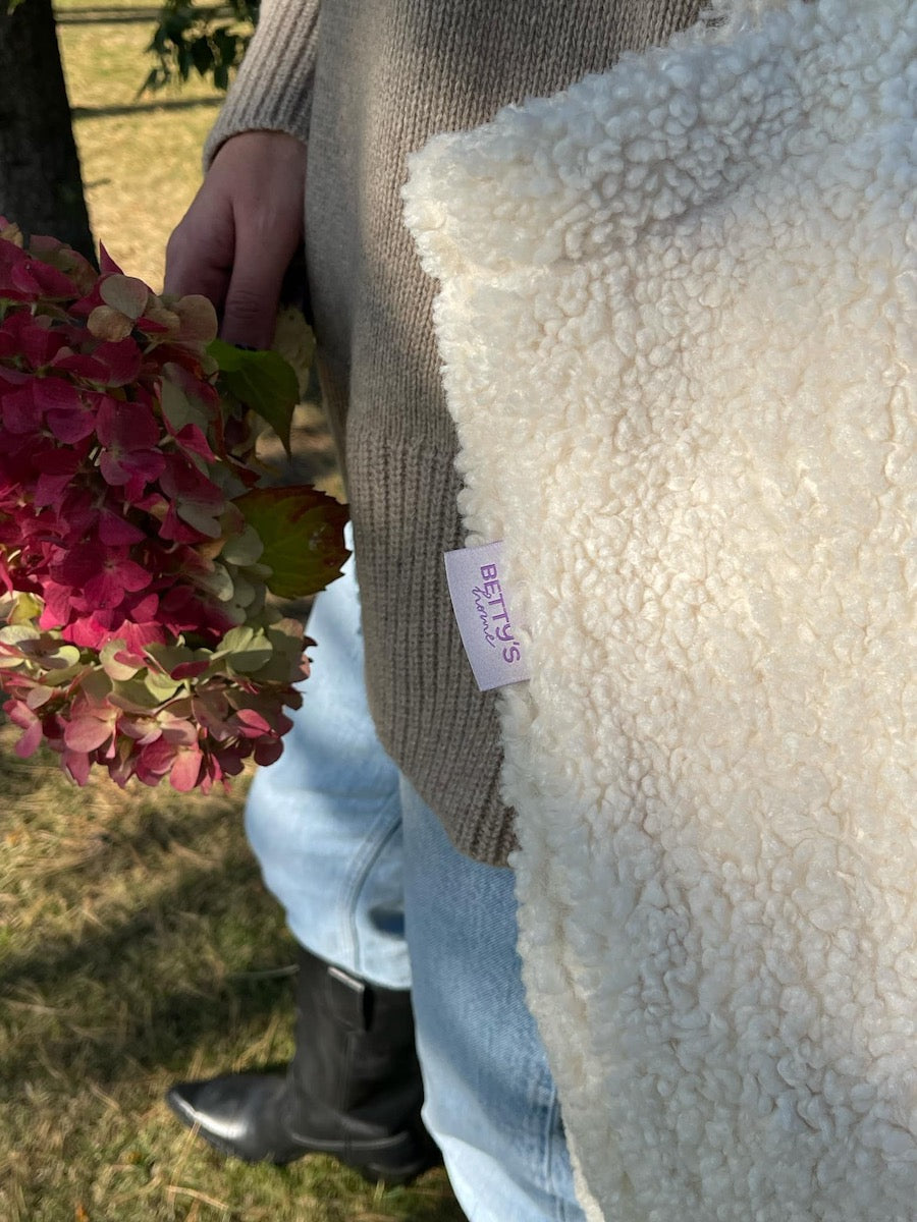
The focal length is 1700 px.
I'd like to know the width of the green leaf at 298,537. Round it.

~2 in.

